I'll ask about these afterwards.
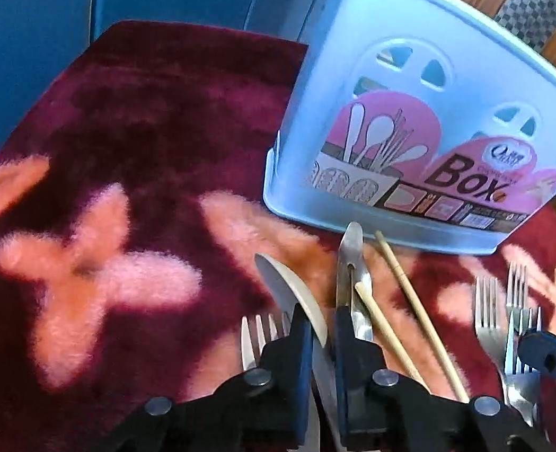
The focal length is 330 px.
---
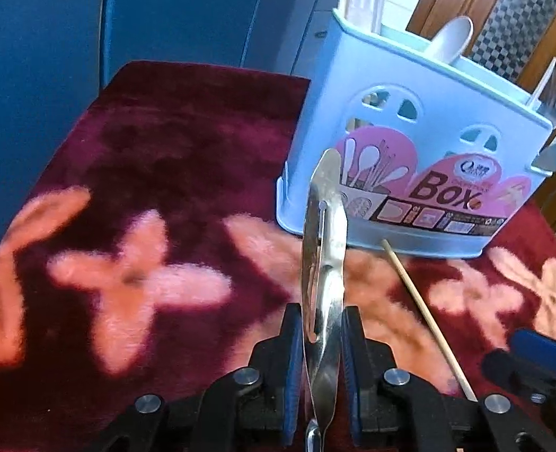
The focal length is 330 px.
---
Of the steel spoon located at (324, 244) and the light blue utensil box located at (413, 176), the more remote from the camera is the light blue utensil box.
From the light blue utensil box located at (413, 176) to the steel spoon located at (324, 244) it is 94 millimeters.
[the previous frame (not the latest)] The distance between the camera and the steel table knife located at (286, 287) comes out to 131 millimeters.
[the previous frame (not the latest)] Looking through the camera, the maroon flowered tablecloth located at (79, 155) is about 170 millimeters away.
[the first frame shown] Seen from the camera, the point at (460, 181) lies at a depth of 150 millimeters.
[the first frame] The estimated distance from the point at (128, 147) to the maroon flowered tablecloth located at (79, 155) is 33 millimeters.
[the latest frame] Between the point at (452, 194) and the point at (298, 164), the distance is 101 millimeters.
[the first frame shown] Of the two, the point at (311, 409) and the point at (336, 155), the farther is the point at (336, 155).
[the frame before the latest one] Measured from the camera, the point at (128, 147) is 185 millimeters away.
